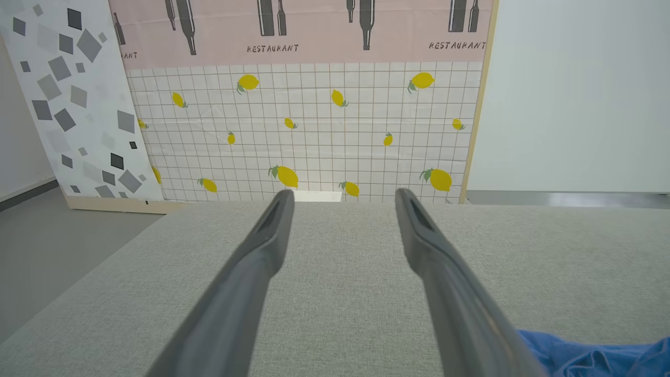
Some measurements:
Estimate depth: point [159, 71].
36 in
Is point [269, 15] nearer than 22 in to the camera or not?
no
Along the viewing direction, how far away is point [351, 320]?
10 in
